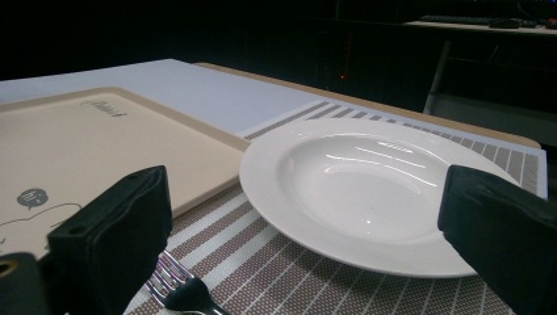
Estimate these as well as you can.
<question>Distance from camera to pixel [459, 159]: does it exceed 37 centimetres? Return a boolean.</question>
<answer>False</answer>
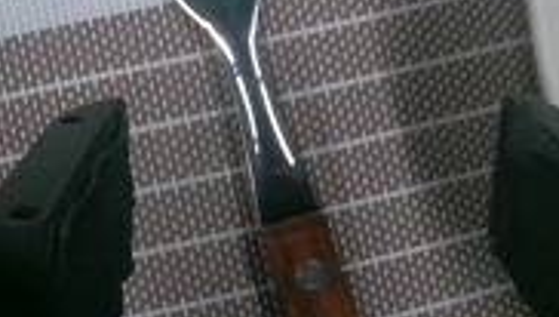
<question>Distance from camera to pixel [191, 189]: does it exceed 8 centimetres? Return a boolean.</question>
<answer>True</answer>
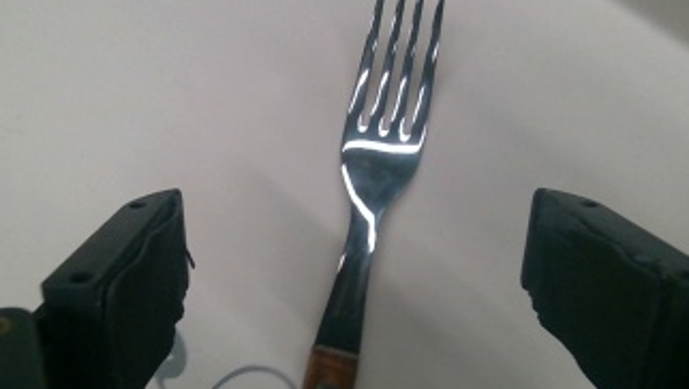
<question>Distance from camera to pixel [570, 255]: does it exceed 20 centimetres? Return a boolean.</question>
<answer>False</answer>
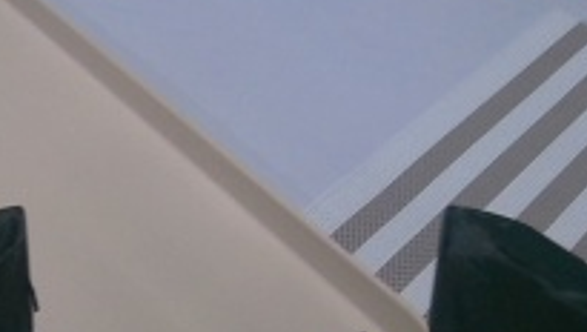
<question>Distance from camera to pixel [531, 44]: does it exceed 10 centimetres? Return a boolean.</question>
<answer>True</answer>
